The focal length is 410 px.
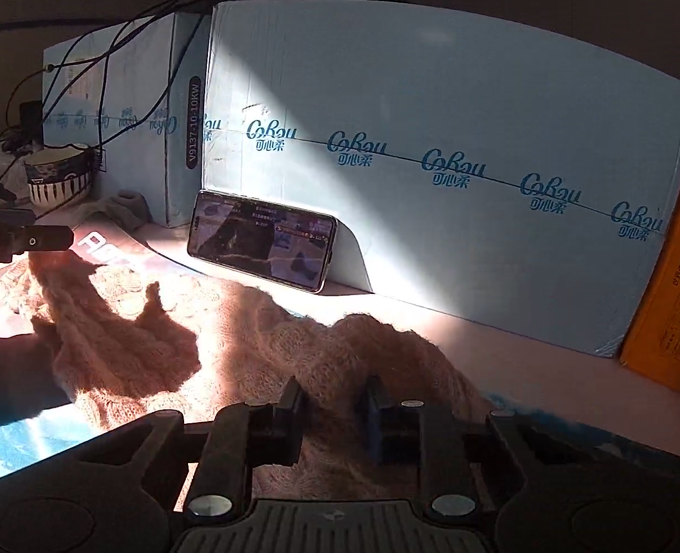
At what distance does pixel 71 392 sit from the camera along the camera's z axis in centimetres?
21.3

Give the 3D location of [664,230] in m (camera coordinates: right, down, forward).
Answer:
(0.293, -0.043, 0.287)

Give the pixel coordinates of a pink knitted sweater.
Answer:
(257,339)

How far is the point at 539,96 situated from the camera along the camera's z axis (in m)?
0.289

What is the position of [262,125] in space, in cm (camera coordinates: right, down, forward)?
(-7.5, -14.8, 38.2)

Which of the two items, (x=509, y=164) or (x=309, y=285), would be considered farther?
(x=309, y=285)

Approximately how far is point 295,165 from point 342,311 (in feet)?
0.480

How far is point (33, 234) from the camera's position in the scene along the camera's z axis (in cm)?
22.5

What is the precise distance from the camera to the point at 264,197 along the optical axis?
41.3 cm

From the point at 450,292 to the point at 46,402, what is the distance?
0.350 meters

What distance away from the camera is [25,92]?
1448 mm

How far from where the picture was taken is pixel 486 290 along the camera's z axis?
372 millimetres

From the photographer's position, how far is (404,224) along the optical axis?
373mm

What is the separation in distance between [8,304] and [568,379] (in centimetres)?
51.6

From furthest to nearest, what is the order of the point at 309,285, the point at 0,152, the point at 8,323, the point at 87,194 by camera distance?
the point at 0,152 → the point at 87,194 → the point at 309,285 → the point at 8,323

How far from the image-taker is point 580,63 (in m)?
0.265

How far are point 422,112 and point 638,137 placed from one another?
193mm

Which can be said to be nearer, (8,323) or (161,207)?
(8,323)
